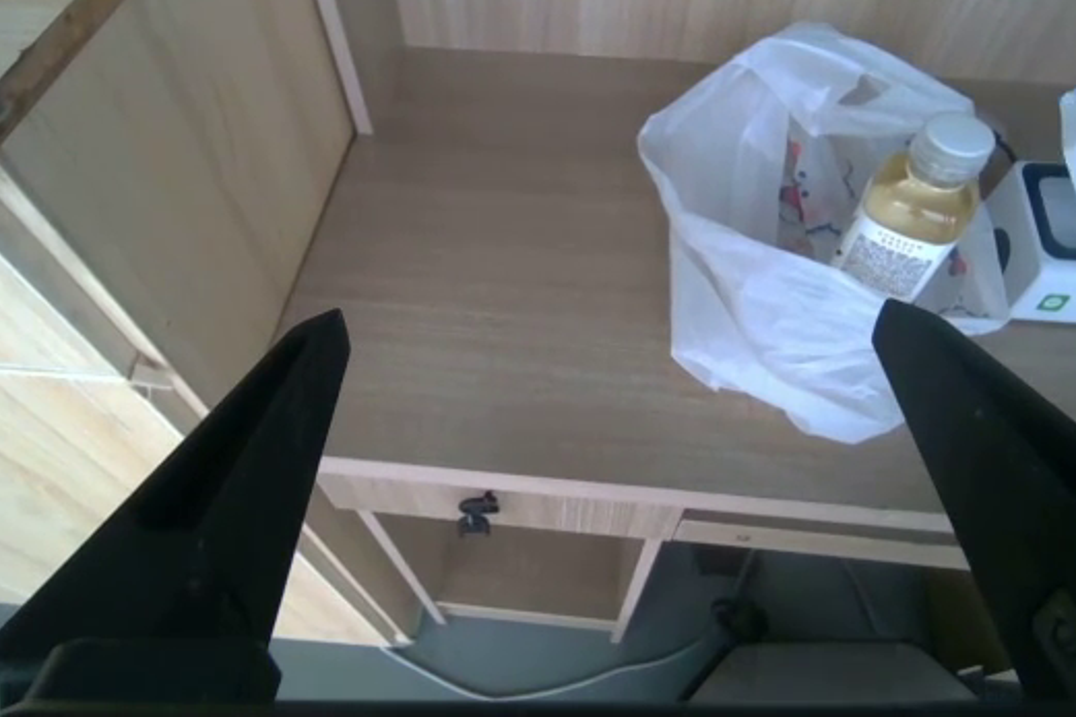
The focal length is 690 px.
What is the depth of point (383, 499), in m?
0.533
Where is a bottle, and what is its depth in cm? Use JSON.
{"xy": [920, 203], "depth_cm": 38.7}
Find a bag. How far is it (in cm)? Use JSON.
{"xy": [763, 151], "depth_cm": 56.8}
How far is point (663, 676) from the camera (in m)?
1.001
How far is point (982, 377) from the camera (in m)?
0.101
